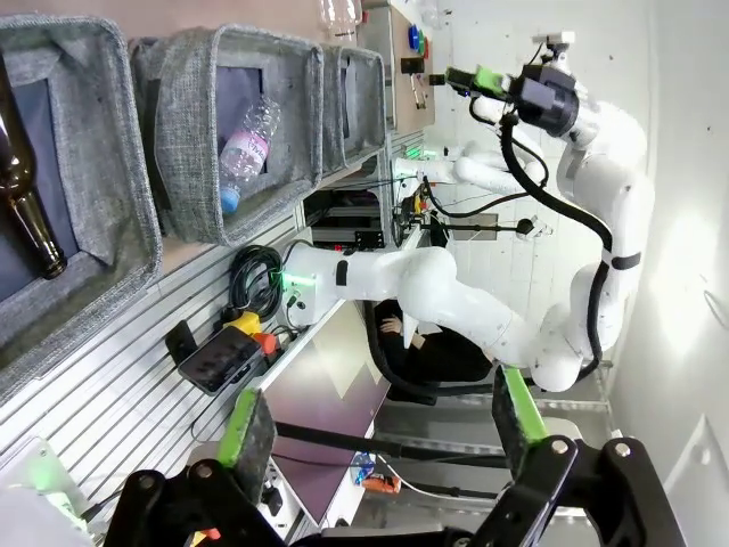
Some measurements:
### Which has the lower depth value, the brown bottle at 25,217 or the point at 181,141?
The brown bottle at 25,217

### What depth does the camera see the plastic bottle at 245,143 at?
52.7 cm

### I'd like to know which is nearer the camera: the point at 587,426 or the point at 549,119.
The point at 549,119

